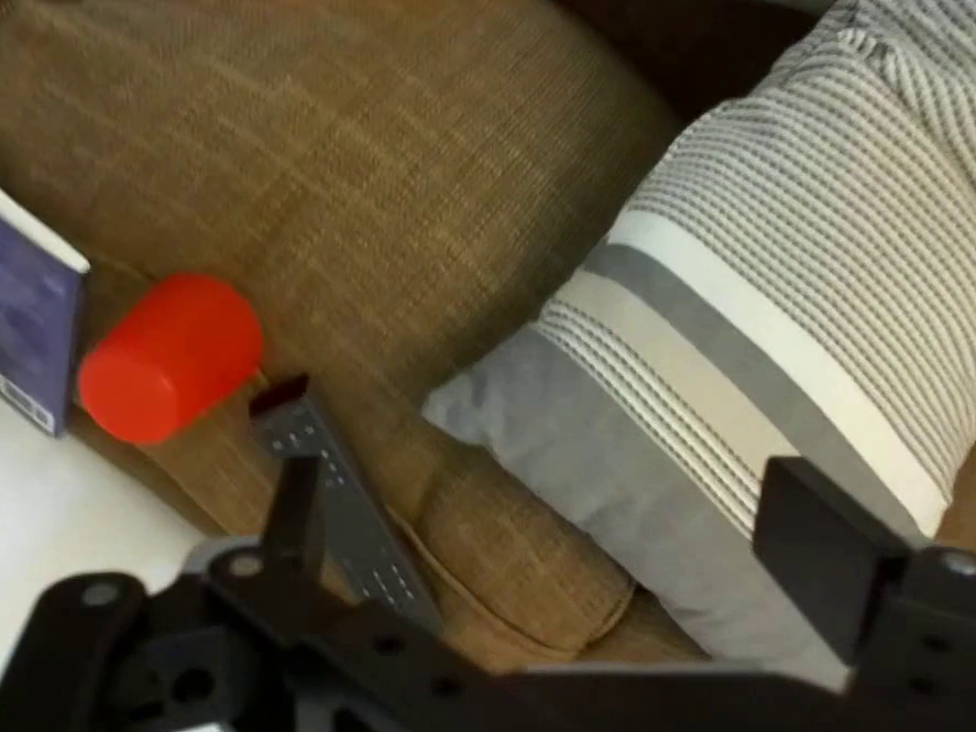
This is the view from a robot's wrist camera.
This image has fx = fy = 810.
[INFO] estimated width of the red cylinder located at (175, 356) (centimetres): 6.6
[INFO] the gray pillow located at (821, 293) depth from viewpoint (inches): 16.7
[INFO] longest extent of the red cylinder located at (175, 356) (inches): 4.1
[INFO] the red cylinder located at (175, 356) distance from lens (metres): 0.424
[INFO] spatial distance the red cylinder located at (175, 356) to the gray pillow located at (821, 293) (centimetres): 34.1
